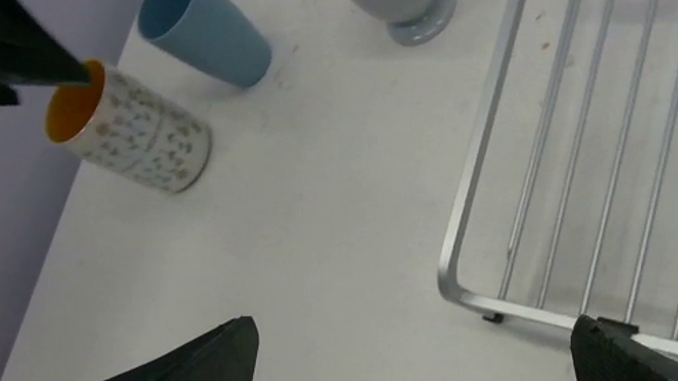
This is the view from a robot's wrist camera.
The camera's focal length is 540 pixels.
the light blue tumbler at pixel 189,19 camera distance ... 44.9 centimeters.
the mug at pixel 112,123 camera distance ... 46.0 centimeters.
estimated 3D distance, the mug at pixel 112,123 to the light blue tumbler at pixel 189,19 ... 11.0 centimeters.
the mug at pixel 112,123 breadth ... 8.2 centimeters.
